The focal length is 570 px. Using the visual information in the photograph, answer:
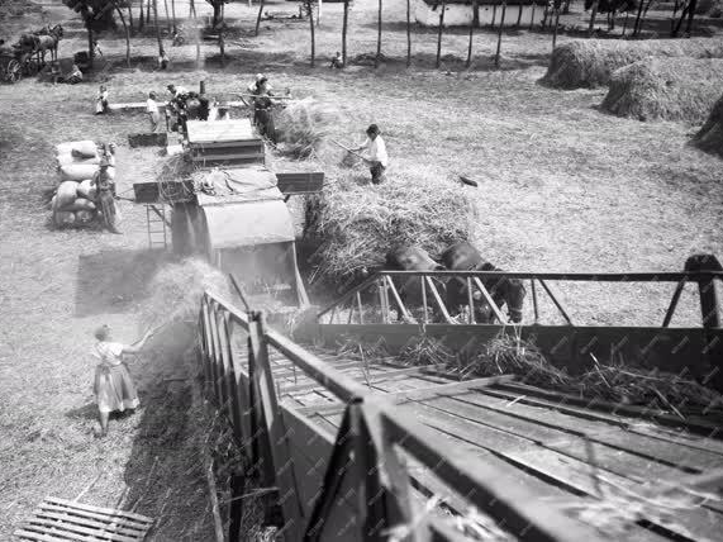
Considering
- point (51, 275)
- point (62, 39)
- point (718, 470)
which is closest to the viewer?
point (718, 470)

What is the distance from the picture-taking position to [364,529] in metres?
2.08

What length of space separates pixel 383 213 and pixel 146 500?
5752mm

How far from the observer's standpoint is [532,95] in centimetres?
2531

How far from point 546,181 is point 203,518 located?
1274cm

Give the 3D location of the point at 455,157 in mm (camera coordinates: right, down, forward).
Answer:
(2844, -3437, 17350)

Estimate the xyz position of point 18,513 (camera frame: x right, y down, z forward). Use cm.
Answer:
(-362, 256, 614)

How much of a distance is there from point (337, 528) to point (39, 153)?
19.1m

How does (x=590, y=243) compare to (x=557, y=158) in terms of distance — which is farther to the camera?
(x=557, y=158)

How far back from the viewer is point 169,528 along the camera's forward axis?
19.3ft

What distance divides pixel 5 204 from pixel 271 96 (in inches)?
359

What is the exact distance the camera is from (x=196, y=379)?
762 cm

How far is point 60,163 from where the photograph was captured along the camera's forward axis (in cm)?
1504

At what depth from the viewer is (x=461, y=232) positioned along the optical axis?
10199mm

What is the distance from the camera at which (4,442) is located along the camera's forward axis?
718cm

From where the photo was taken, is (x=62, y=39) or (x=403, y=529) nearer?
(x=403, y=529)

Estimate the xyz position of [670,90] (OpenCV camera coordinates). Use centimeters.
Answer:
(1166, -681, 2141)

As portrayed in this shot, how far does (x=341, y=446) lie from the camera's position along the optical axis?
2332 millimetres

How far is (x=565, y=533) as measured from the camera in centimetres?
123

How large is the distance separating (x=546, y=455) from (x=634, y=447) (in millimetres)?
531

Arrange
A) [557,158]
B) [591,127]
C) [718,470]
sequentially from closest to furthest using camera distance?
[718,470] → [557,158] → [591,127]

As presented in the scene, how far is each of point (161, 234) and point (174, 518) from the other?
346 inches
